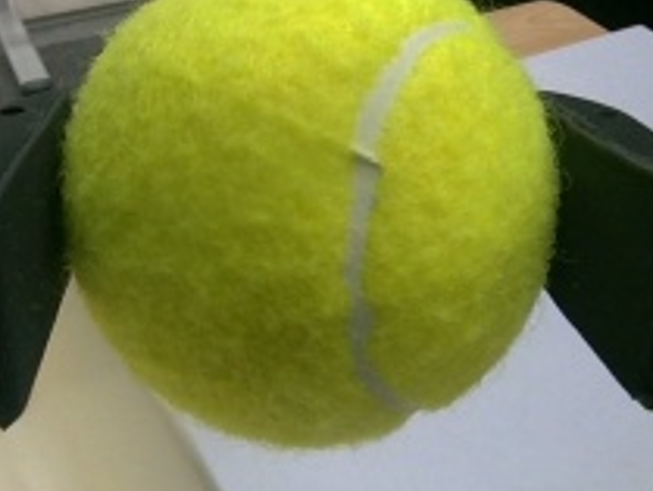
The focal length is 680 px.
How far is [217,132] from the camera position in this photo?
0.078 meters

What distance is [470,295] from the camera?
0.086m

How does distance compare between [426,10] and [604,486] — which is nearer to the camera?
[426,10]

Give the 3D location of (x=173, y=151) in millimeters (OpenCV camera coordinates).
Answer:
(-19, -11, 80)

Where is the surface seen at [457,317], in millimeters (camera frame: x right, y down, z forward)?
(16, 9, 86)

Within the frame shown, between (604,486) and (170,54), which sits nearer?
(170,54)

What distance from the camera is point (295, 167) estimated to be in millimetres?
77

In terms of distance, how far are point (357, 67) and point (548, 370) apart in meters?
0.313

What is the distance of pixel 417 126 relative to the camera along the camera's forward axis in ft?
0.258

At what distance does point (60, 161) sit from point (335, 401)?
0.052 metres

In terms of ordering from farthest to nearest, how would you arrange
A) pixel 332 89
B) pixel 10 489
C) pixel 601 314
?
pixel 10 489, pixel 601 314, pixel 332 89

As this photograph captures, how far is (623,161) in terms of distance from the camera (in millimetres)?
92

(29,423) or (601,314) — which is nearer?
(601,314)

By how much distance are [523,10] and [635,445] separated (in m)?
0.493

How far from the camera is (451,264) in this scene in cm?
8.3

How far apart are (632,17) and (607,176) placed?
1.502 metres

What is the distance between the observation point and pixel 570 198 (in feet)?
0.341

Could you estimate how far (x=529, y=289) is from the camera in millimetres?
96

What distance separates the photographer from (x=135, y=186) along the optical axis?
83 millimetres

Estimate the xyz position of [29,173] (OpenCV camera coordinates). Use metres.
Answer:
(-0.039, -0.009, 0.085)

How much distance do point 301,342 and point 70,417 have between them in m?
0.201

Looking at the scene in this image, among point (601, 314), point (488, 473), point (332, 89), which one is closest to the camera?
point (332, 89)

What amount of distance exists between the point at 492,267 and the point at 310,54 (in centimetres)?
3.4
